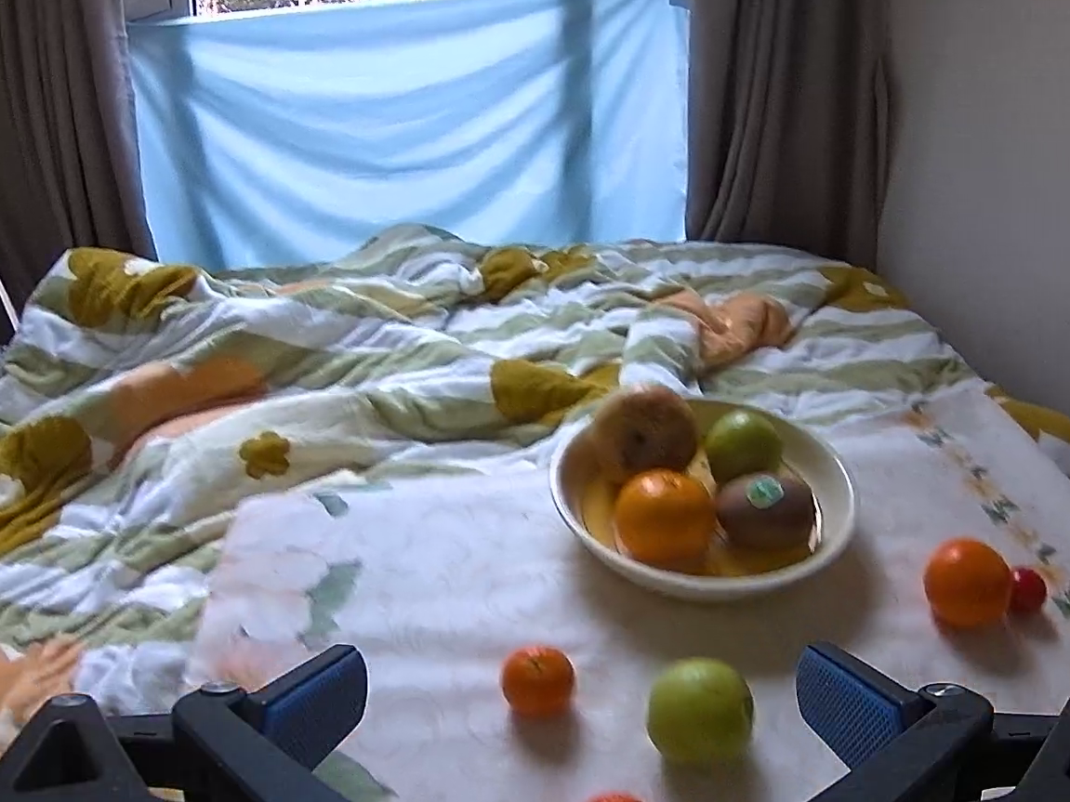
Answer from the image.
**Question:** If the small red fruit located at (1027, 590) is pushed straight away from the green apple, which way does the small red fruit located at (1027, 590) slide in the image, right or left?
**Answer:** right

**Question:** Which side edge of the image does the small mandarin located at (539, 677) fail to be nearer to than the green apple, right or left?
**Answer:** right

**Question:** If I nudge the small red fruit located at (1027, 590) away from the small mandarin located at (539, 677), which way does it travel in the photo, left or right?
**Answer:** right

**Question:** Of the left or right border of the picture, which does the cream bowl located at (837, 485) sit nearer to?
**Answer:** right

